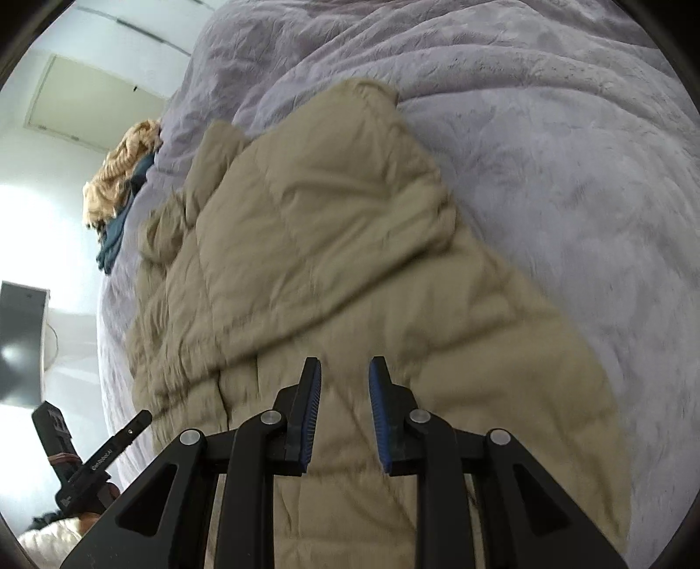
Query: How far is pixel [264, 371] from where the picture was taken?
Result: 19.6 cm
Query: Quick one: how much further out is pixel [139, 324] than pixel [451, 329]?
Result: 20.6 cm
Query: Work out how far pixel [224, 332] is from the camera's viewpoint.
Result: 20.1 cm
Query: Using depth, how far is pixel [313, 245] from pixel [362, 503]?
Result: 16.3 cm
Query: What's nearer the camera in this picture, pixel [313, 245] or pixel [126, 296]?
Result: pixel [313, 245]
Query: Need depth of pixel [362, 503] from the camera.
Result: 12.7 cm
